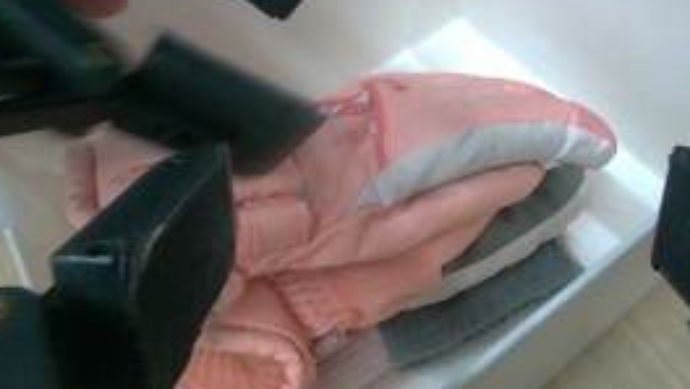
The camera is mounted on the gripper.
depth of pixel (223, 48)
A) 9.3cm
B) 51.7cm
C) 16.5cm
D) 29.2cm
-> D)
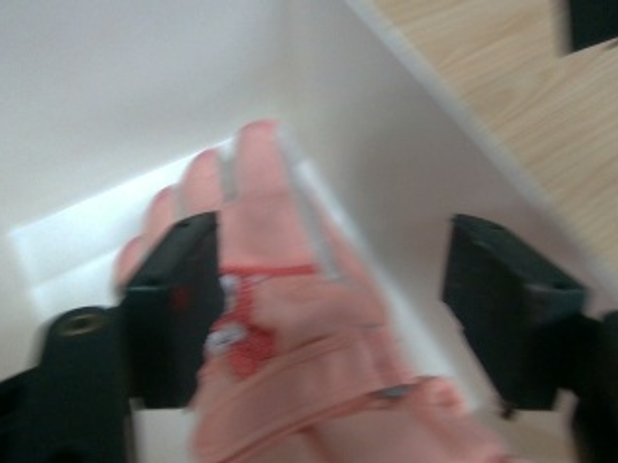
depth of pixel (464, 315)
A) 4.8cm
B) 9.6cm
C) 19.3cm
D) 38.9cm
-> B)
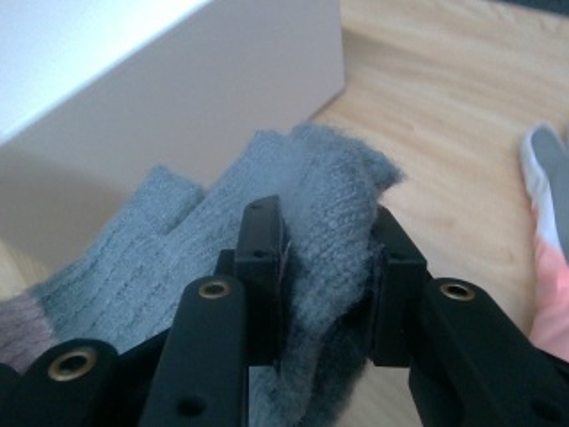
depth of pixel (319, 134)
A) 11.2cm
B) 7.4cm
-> A)
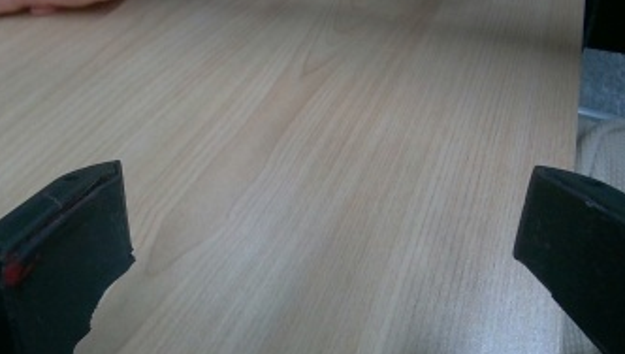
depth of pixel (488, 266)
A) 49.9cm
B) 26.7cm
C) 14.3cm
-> C)
